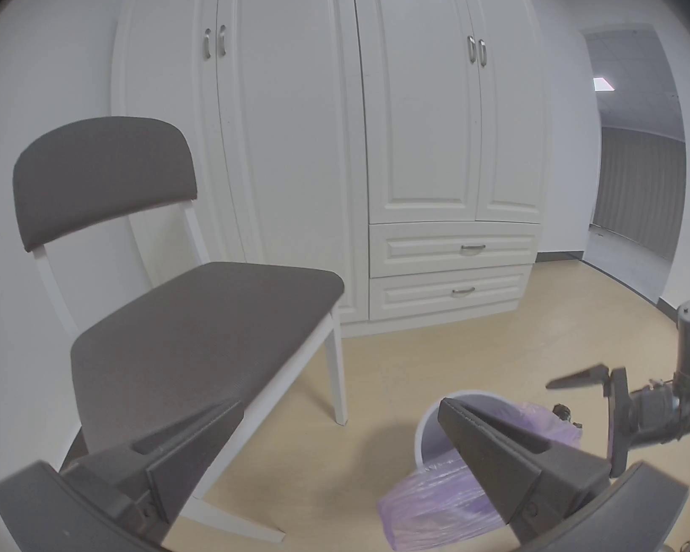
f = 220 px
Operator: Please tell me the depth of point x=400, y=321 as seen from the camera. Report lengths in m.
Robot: 0.860 meters.
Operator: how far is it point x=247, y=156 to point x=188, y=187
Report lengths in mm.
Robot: 203 millimeters.
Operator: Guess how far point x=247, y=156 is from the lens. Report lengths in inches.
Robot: 21.3 inches.
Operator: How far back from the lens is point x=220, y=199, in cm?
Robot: 57.5 centimeters.
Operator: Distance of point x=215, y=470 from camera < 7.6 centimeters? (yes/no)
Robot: No.
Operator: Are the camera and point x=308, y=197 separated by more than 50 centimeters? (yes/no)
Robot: Yes.
